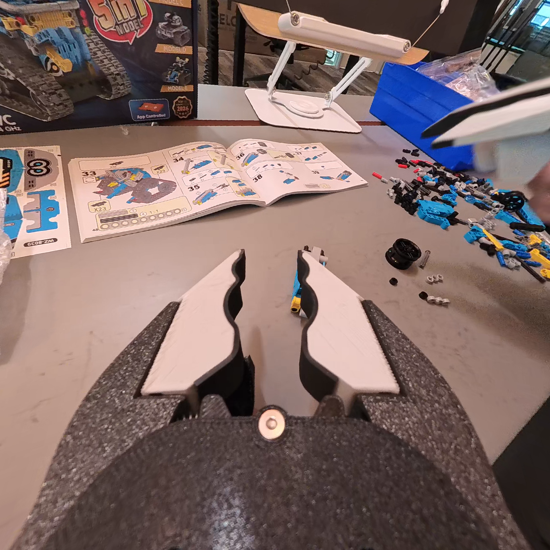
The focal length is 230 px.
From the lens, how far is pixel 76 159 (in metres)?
0.26

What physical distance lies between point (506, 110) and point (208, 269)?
9.87 inches

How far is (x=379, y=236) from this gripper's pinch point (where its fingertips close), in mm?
193

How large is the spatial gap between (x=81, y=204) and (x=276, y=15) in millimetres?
343

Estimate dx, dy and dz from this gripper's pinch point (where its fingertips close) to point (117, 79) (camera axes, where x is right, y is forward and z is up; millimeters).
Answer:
(-193, 129, 224)

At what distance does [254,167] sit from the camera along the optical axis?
0.31m

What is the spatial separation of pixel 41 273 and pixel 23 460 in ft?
0.41

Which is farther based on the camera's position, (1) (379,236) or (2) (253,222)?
(1) (379,236)

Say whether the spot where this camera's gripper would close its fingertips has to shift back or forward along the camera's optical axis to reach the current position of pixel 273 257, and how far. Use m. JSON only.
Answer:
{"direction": "forward", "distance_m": 0.083}

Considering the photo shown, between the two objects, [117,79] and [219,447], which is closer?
[219,447]

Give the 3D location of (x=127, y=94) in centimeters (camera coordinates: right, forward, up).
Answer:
(-19.1, 29.8, 23.4)

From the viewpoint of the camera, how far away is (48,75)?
24.8 cm

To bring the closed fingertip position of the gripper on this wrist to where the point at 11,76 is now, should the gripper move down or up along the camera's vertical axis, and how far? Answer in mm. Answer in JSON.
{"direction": "up", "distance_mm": 186}

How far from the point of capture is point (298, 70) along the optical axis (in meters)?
2.42

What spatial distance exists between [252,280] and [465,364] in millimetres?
205

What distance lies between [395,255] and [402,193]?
0.493 ft

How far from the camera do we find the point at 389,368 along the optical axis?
2.67 inches

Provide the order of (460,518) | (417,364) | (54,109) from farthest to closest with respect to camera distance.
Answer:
(54,109)
(417,364)
(460,518)

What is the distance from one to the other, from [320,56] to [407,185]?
103.73 inches

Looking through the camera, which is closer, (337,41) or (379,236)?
(379,236)

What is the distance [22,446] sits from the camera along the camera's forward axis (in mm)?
123

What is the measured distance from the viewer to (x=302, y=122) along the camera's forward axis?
445 millimetres

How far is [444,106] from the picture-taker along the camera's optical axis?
1.401ft

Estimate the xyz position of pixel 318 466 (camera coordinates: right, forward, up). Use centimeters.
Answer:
(0.9, 4.5, -3.8)

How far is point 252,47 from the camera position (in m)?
3.04

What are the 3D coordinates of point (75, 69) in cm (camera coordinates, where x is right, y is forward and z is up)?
(-22.1, 25.5, 22.7)

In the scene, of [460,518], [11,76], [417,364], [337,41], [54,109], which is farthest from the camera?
[337,41]
